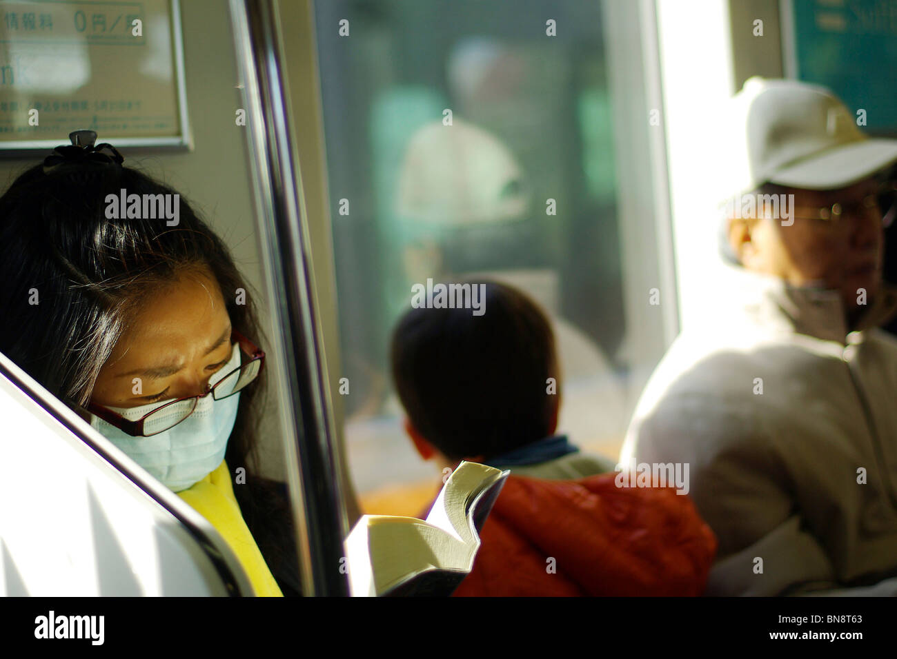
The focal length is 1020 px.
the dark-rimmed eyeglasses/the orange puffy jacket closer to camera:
The dark-rimmed eyeglasses.
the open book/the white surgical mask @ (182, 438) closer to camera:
The open book.
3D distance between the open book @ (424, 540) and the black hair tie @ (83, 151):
491mm.
